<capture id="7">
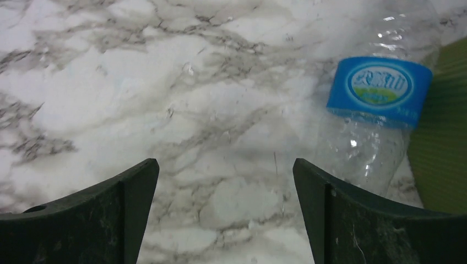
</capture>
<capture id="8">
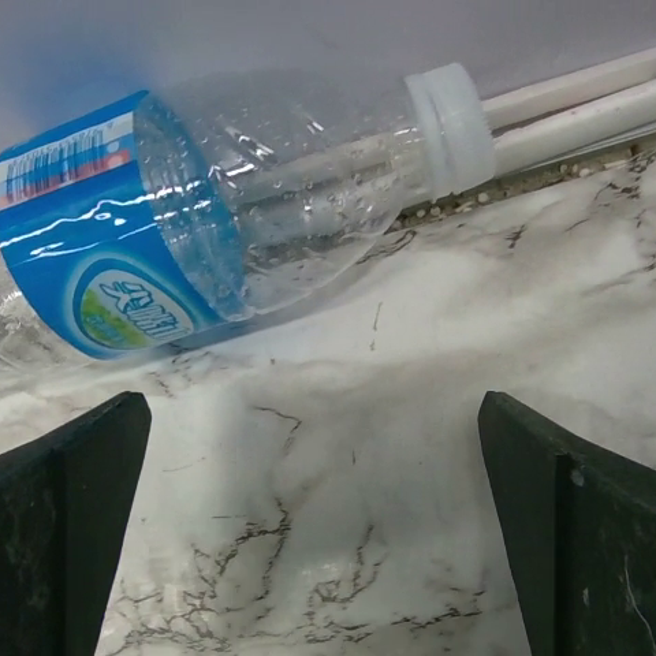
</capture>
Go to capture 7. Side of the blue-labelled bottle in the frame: right.
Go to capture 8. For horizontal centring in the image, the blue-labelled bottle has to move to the right.
